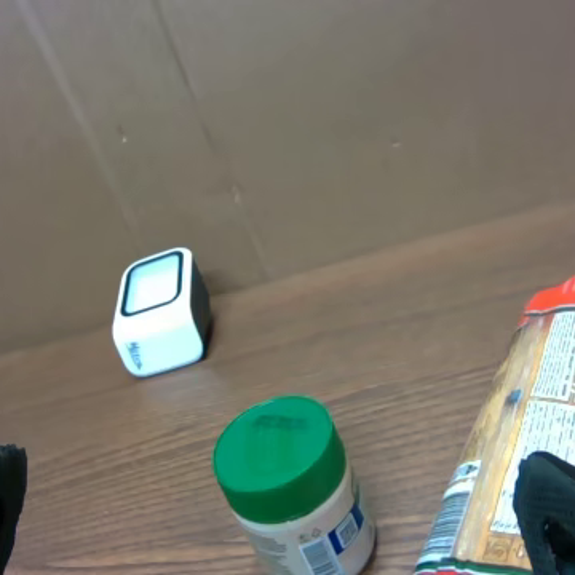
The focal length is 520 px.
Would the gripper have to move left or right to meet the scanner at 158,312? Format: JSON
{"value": "left"}
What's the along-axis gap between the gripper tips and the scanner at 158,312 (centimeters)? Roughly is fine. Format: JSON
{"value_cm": 39}
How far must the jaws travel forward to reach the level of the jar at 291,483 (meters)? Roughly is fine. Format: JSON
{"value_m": 0.10}
